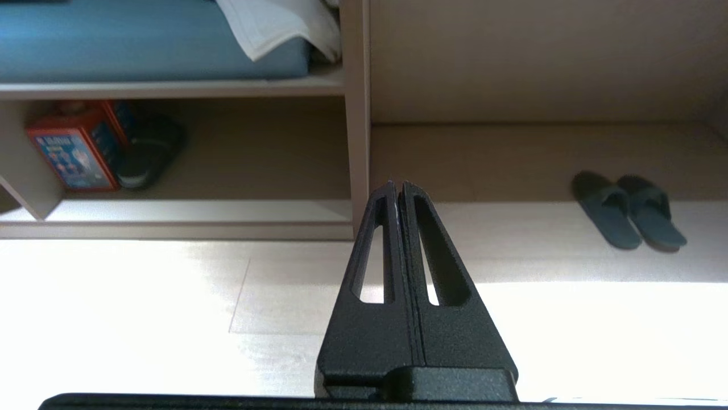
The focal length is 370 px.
[request] Distance of the point at <600, 232> from the lens (centimetres)? Leave out the unit.
[reply] 94.6
[request] From the camera, how far is the point at <96, 140> (centimetres)? Leave out the unit.
[reply] 90.9
[request] Find which of the point at <697, 165> and the point at <252, 213> lies farther from the camera.
[reply] point at <697, 165>
[request] What's the camera depth reading for the point at <334, 78> (centimetres)? Leave out the unit.
[reply] 66.7
[request] What depth would a depth sensor at the camera report for the point at <285, 279> (centimetres)? Leave out the unit.
[reply] 87.6
[request] How far are the point at <313, 300> and the point at <334, 78> from each other (centimetres)? Leave out the unit.
[reply] 47.8
[request] How far would I have to move to get from the point at <697, 165> to the point at <252, 213> in a straight line (centimetres)? Leave out the unit.
[reply] 129.3
